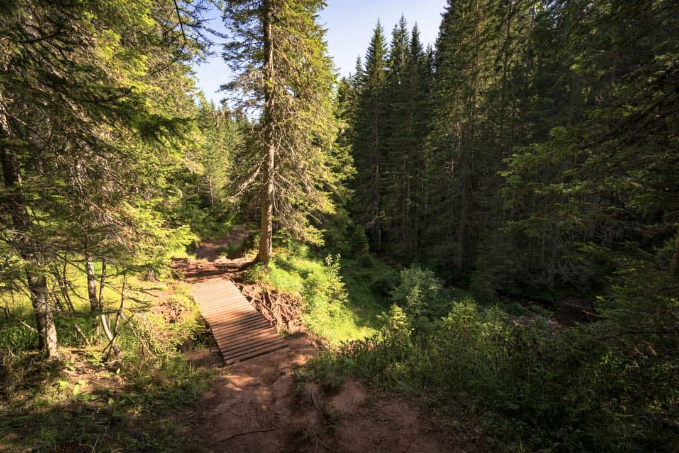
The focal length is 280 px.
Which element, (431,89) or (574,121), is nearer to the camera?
(574,121)

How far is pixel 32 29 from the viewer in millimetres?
5082

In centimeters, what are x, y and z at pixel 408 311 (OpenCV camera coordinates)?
(390, 478, 1548)

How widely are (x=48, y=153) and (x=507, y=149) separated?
2505cm

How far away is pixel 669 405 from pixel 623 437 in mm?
1130

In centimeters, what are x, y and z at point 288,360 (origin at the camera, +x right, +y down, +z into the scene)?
(-156, 415, 852)

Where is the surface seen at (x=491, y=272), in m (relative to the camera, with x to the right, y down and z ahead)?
(10.96, 3.32, 19.83)

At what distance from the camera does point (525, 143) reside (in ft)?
68.3

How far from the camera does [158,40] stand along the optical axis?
946 cm

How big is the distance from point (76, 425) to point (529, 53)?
2798 centimetres

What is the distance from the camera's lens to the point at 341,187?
2023cm

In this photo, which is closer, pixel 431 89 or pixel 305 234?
pixel 305 234

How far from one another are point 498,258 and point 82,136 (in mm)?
21996

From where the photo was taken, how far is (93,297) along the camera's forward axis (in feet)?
23.8

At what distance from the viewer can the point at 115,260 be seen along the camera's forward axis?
183 inches

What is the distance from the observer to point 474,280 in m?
20.3

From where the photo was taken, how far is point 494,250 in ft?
64.8

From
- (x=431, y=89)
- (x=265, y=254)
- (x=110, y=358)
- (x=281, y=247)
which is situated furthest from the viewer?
(x=431, y=89)

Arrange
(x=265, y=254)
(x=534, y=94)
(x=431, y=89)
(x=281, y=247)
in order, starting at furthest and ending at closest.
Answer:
1. (x=431, y=89)
2. (x=534, y=94)
3. (x=281, y=247)
4. (x=265, y=254)

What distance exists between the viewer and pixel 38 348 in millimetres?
5969

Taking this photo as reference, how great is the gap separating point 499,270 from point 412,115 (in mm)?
15443

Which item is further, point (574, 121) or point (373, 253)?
point (373, 253)

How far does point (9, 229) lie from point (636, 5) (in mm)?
10049
